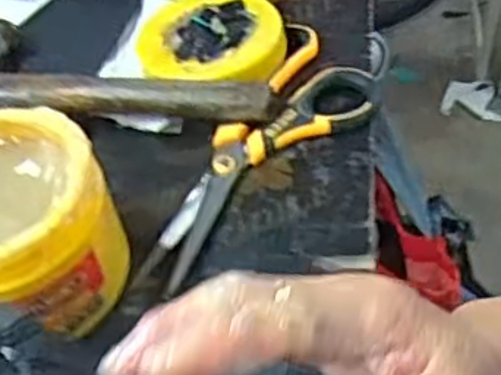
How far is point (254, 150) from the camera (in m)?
0.498
